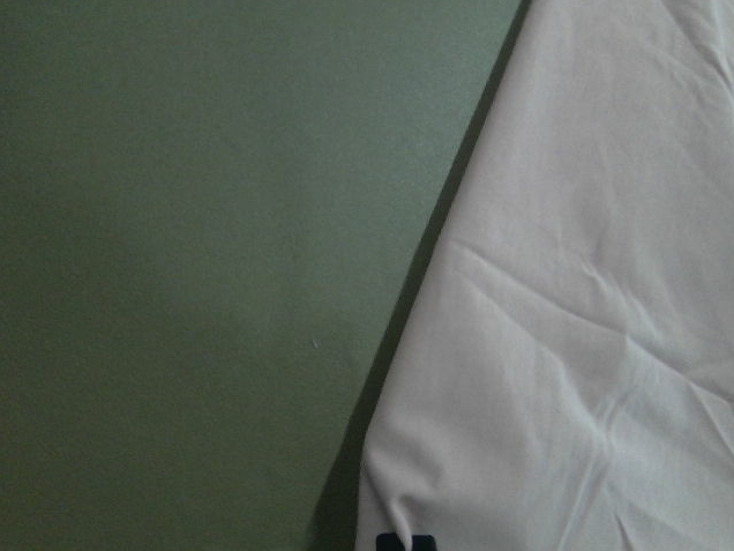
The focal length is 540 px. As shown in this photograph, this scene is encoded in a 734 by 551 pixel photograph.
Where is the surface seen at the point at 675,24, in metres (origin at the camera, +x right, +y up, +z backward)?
(0.129, 0.105, -0.223)

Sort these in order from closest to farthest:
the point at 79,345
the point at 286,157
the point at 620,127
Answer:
the point at 79,345
the point at 286,157
the point at 620,127

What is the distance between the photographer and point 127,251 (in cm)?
14.1

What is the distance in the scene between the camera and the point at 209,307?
14.8 cm

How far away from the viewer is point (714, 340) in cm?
22.2

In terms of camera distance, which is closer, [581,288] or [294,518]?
[294,518]

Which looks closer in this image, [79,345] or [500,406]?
[79,345]

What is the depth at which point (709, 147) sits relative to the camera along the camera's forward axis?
226 mm

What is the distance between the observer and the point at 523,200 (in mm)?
188

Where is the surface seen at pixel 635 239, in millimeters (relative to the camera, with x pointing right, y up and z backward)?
(104, 14, -208)

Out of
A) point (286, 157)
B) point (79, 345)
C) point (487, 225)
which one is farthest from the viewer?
point (487, 225)

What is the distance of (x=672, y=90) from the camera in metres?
0.220

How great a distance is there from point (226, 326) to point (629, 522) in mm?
159

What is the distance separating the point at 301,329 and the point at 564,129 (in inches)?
4.83

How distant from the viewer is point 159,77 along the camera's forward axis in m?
0.147

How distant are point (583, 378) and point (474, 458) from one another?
0.176ft

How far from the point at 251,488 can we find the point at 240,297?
5.3 centimetres

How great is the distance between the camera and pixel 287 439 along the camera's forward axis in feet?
0.506

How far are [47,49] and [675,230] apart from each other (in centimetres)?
22.5

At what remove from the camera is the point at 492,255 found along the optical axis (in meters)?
0.180

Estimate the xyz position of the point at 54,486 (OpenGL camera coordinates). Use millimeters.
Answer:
(-77, -52, -131)

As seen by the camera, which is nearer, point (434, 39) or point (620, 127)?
point (434, 39)

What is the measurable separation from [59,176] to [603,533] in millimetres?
203
